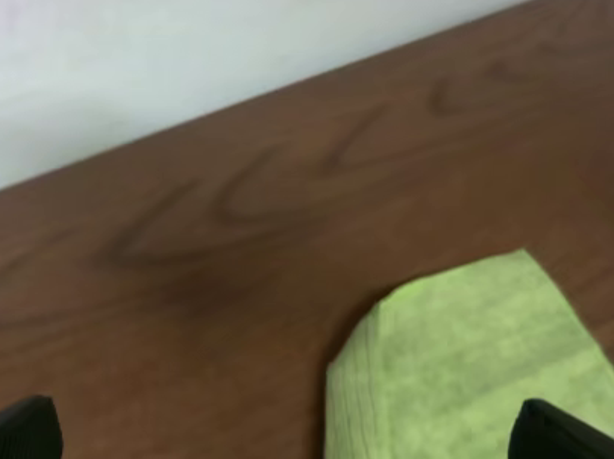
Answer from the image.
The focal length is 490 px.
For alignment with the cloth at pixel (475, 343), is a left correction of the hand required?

Nope

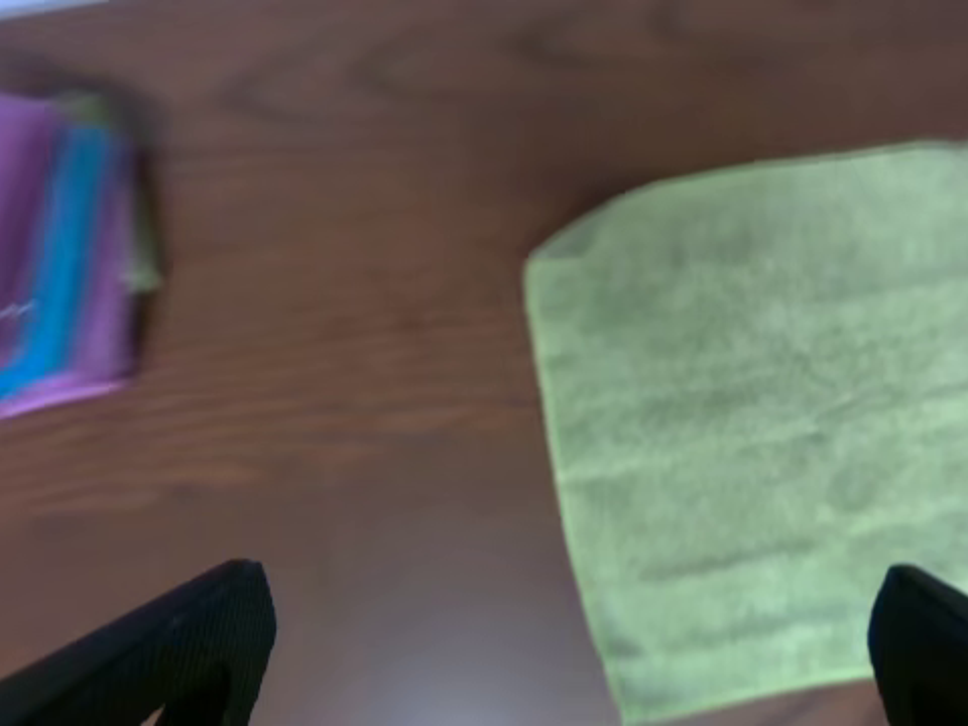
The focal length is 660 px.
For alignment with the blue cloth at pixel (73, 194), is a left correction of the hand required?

Yep

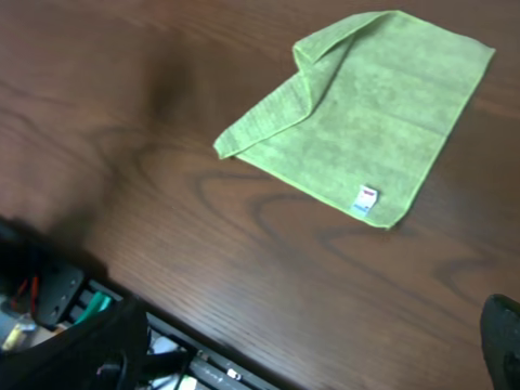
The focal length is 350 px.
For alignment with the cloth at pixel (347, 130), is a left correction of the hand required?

Nope

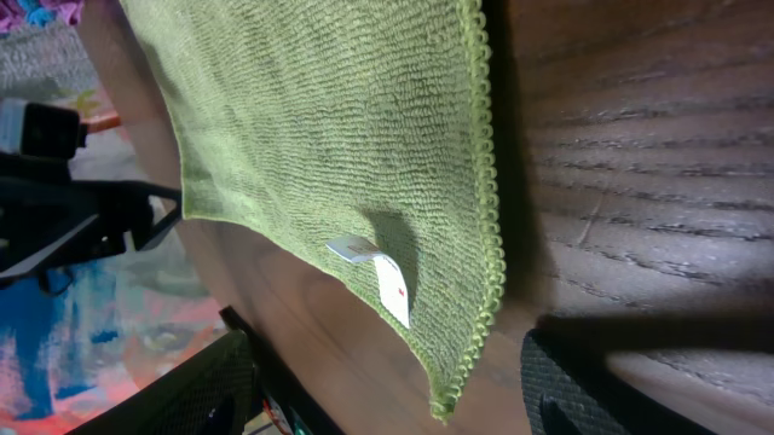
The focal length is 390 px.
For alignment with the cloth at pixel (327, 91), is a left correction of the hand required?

Yep

